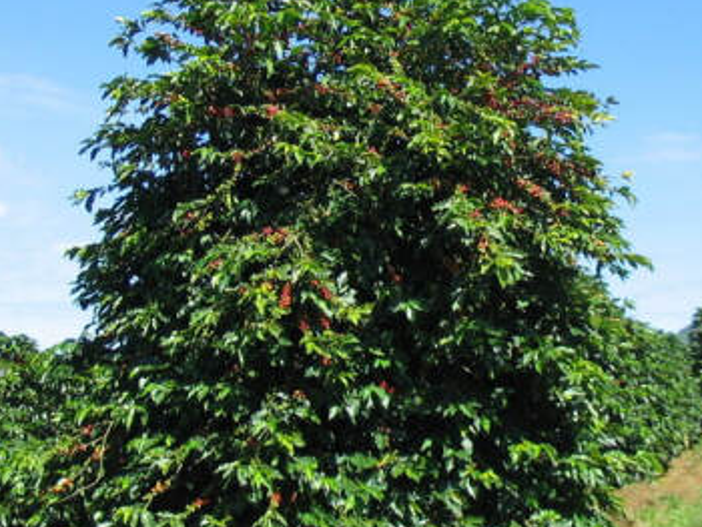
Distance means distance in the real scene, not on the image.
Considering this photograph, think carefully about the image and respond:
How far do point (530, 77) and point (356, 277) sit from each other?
80.3 inches

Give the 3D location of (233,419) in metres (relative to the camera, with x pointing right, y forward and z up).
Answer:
(-0.73, 4.67, -0.97)

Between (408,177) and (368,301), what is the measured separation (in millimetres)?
897

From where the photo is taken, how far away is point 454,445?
4801mm

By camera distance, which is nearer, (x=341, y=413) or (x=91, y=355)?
(x=341, y=413)

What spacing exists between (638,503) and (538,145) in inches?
458

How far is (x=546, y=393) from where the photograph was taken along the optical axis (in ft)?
16.2

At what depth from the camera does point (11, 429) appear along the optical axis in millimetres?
7857

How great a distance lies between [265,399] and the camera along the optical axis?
15.0 ft

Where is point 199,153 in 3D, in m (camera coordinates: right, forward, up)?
(-1.08, 5.24, 0.79)

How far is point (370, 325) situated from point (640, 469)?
2.23 metres

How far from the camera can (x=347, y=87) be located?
16.7ft

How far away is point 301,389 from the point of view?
470cm

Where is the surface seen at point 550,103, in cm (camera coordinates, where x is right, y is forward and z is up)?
(147, 532, 118)

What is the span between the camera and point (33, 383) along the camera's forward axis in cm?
885

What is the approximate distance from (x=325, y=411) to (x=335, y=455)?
314 mm

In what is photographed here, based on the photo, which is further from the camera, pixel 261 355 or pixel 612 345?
pixel 612 345

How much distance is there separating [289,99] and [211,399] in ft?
7.42

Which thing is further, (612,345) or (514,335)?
(612,345)

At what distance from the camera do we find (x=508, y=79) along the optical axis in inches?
215

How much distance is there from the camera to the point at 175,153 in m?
5.68
